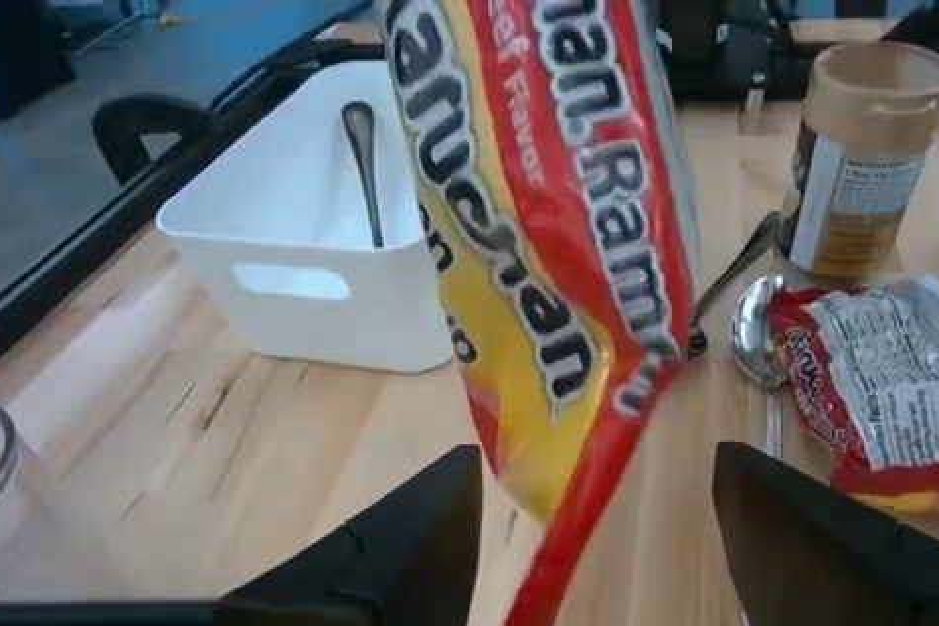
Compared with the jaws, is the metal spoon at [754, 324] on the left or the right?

Right.

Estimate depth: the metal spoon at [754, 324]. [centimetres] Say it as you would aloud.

Thirty-one centimetres.

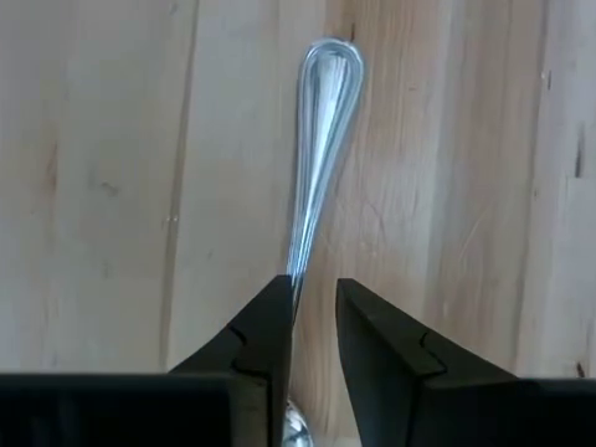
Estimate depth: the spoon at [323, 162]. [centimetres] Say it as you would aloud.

Fourteen centimetres.

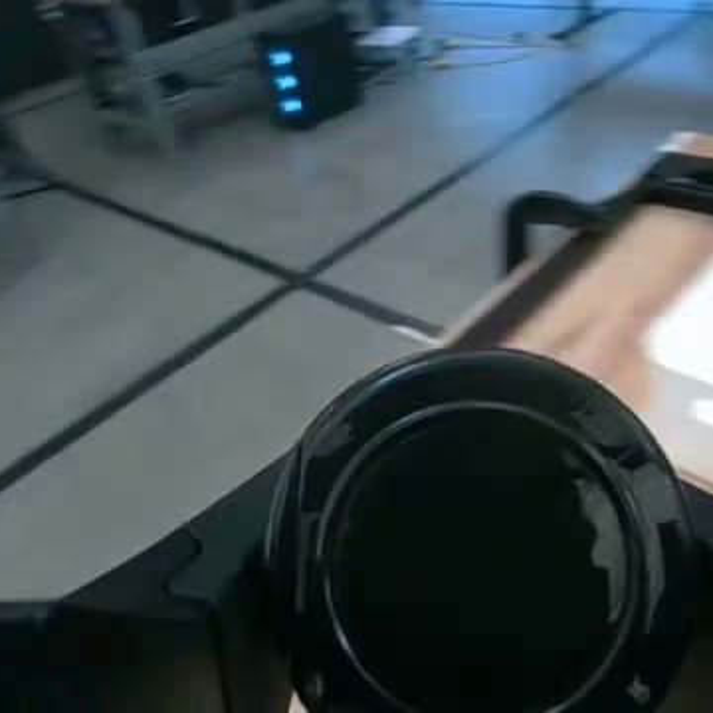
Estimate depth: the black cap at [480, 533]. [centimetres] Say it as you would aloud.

Seven centimetres.

